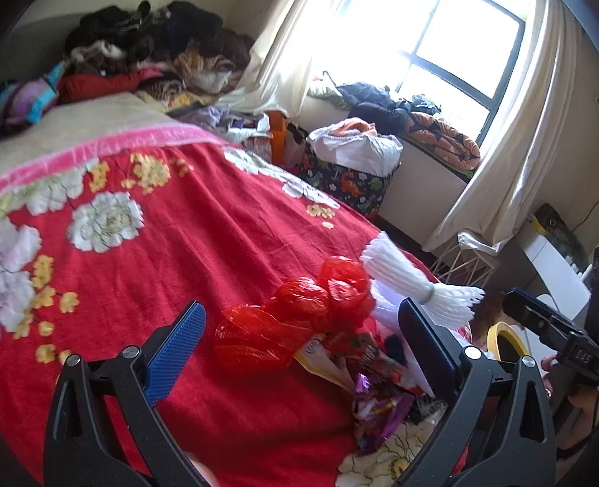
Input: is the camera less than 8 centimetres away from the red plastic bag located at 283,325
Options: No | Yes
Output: No
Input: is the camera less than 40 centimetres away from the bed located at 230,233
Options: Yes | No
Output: Yes
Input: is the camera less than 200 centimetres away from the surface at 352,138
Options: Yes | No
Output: Yes
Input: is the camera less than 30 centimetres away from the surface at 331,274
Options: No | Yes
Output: Yes
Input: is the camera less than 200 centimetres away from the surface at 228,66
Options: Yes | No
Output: Yes
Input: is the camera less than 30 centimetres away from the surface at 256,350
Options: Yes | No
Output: Yes
